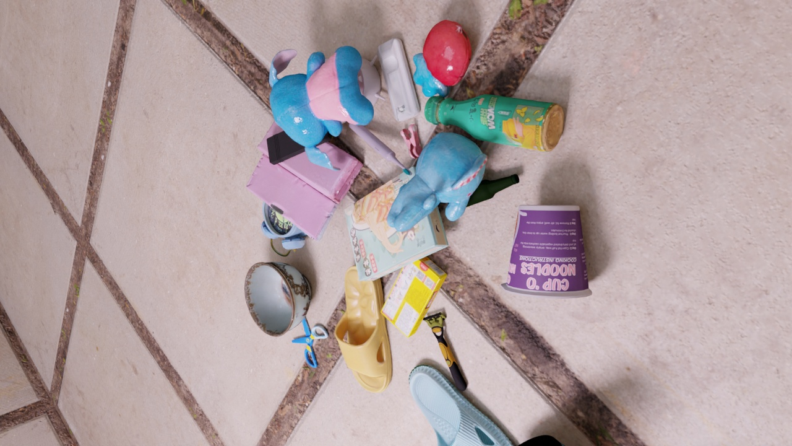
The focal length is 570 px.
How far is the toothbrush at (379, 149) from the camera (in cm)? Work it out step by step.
Edge pixels: (350, 123), (410, 174)
Real size across the line of sight ≈ 13.6 cm
Size in pixels = √((410 - 350)² + (174 - 123)²) = 79 px
Depth = focal length · real size / size in pixels = 570 · 13.6 / 79 = 98.1 cm
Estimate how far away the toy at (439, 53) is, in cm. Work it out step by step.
Edge pixels: (462, 27), (422, 93)
Real size across the line of sight ≈ 11.8 cm
Size in pixels = √((462 - 422)² + (93 - 27)²) = 77 px
Depth = focal length · real size / size in pixels = 570 · 11.8 / 77 = 87.4 cm
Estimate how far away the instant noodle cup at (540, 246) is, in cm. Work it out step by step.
Edge pixels: (546, 205), (546, 296)
Real size across the line of sight ≈ 12.9 cm
Size in pixels = 296 - 205 = 91 px
Depth = focal length · real size / size in pixels = 570 · 12.9 / 91 = 80.8 cm
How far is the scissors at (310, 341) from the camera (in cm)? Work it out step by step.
Edge pixels: (323, 325), (307, 365)
Real size across the line of sight ≈ 9.5 cm
Size in pixels = √((323 - 307)² + (365 - 325)²) = 43 px
Depth = focal length · real size / size in pixels = 570 · 9.5 / 43 = 125.9 cm
